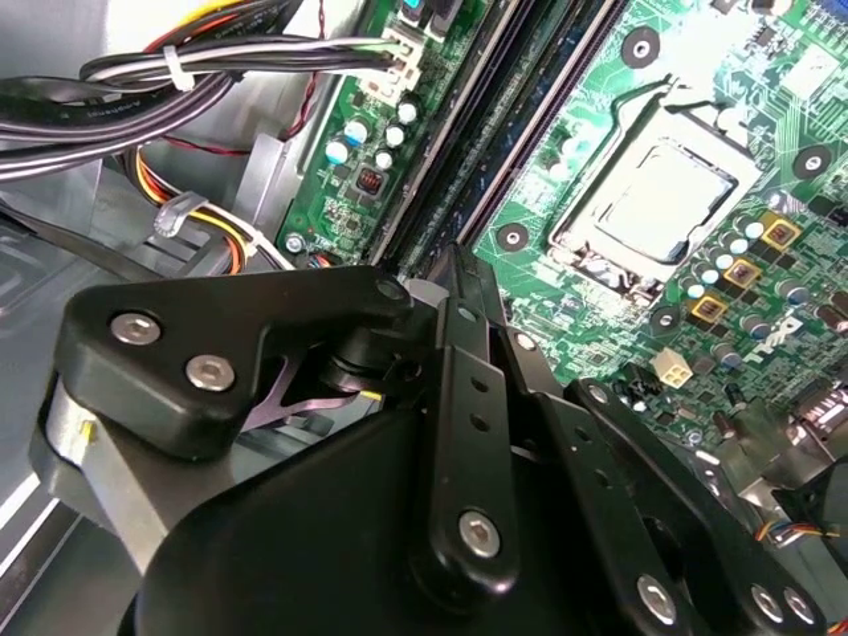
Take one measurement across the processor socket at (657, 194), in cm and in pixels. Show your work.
Physical size ~ 5.2 cm
Opposite edges: (593, 160), (716, 226)
Size in pixels = sqrt((716 - 593)**2 + (226 - 160)**2) = 140 px
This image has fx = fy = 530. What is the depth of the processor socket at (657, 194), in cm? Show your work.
Distance = focal length * physical size / size in pixels = 530 * 5.2 / 140 = 19.7 cm
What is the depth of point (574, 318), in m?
0.222
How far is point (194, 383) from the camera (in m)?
0.069
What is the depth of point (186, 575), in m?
0.051
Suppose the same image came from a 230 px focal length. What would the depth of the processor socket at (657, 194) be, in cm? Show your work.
Distance = focal length * physical size / size in pixels = 230 * 5.2 / 140 = 8.5 cm
